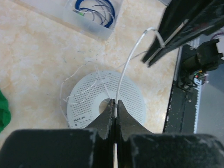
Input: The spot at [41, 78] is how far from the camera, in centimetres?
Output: 39.3cm.
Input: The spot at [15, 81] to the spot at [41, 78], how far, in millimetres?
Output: 58mm.
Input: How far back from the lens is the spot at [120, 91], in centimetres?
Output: 38.8cm.
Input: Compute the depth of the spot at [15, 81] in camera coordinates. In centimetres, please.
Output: 37.0cm.
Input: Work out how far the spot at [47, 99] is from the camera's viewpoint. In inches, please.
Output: 15.2in.
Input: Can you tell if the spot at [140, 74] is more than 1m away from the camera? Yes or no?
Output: No.
